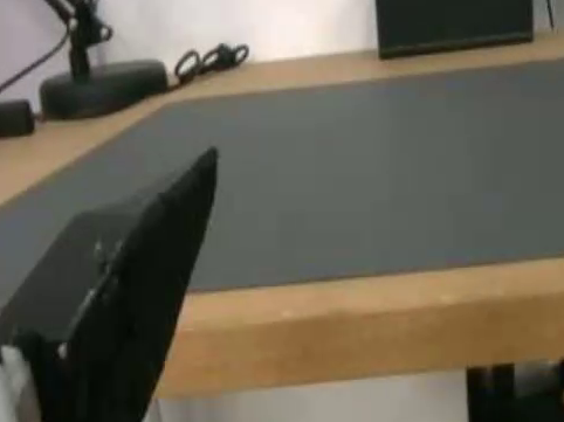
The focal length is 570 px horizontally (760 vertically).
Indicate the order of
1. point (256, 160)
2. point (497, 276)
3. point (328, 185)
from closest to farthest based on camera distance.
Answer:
point (497, 276) < point (328, 185) < point (256, 160)

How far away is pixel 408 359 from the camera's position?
21.6 centimetres

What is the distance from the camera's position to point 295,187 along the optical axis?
0.338 meters

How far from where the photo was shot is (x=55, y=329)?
87 mm

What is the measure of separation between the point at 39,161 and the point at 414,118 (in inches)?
12.03

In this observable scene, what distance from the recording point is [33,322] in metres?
0.089

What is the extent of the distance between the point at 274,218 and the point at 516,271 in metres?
0.133

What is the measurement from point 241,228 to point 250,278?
2.08 inches

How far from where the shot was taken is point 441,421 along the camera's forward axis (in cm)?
100.3

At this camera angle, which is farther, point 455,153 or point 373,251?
point 455,153

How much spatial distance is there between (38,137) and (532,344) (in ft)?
1.705

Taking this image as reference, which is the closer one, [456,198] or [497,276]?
[497,276]

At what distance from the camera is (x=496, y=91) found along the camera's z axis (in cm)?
46.8

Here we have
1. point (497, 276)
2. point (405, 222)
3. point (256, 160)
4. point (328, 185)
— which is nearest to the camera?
point (497, 276)

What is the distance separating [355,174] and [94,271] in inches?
10.14

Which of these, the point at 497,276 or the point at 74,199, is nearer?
the point at 497,276

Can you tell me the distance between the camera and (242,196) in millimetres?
342

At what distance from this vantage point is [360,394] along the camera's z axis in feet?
3.356

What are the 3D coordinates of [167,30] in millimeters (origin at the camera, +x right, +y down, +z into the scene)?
(-168, -207, 902)

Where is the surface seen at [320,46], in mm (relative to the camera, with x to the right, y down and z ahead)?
(59, -188, 859)

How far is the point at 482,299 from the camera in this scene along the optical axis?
20.5cm

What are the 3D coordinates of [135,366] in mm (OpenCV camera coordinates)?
(-24, 20, 103)

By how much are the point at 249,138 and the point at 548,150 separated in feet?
0.765
